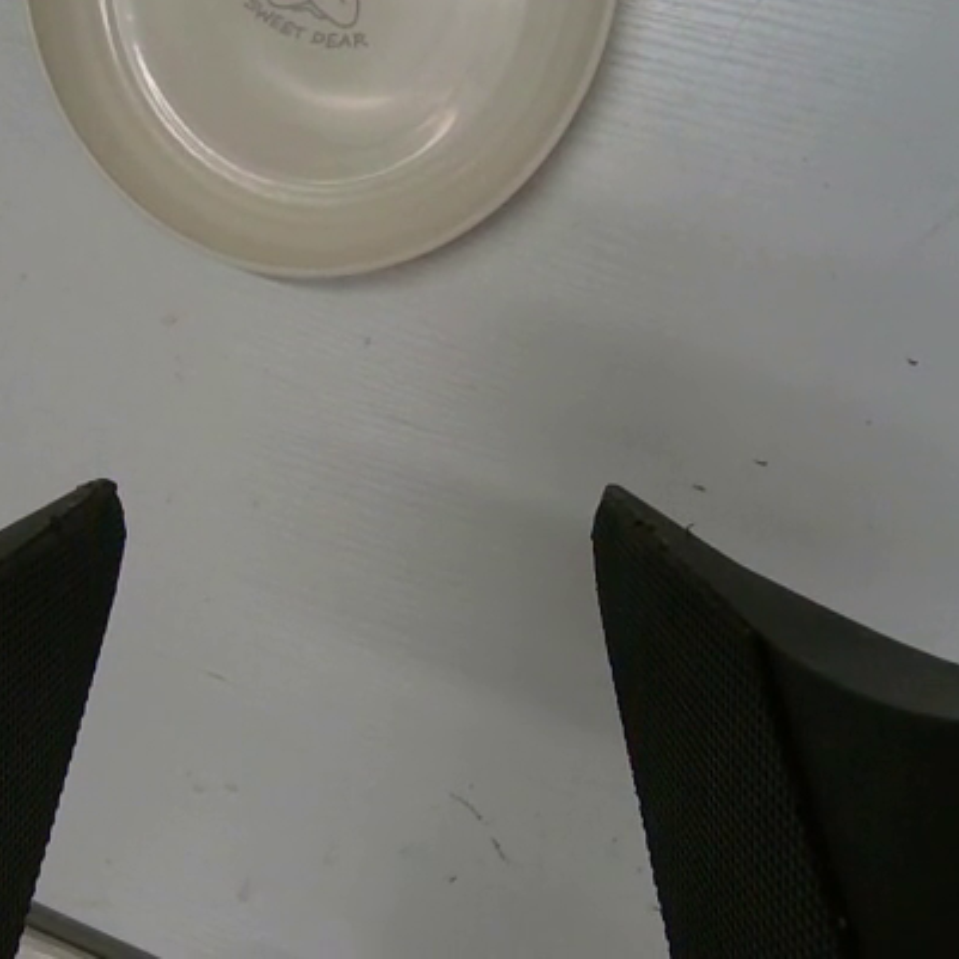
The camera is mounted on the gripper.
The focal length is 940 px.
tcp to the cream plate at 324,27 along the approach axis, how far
0.217 m.

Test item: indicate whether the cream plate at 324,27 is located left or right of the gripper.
Left.

